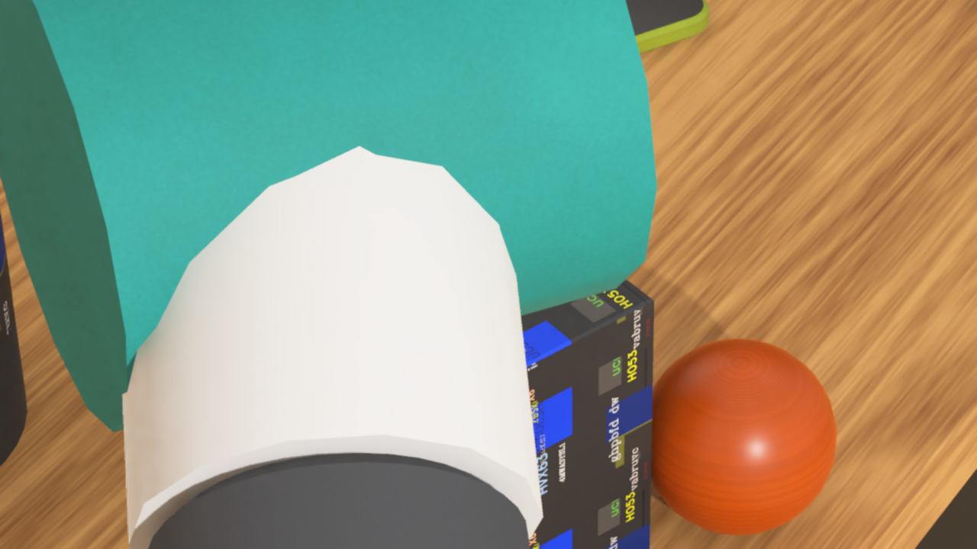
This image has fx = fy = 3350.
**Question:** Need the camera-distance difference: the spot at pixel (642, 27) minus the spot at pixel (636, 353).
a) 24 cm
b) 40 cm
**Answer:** a)

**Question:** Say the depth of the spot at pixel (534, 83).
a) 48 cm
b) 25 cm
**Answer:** a)

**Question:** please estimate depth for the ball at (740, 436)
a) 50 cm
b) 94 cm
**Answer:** b)

